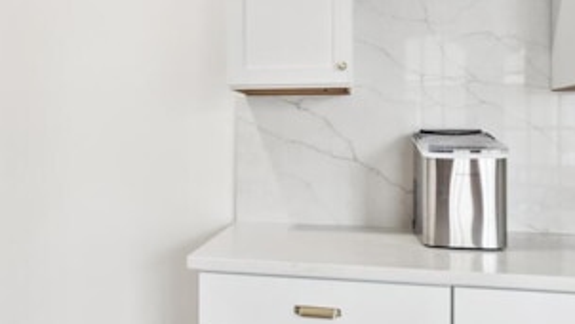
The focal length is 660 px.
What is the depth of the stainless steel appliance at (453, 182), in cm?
180.2
